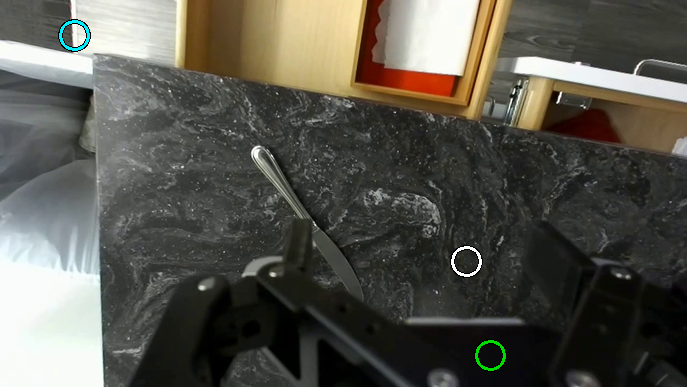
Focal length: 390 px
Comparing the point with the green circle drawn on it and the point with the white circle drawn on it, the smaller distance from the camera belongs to the point with the green circle drawn on it.
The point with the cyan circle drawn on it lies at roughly 122.4 centimeters from the camera.
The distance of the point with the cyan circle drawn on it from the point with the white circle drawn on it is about 136.7 centimeters.
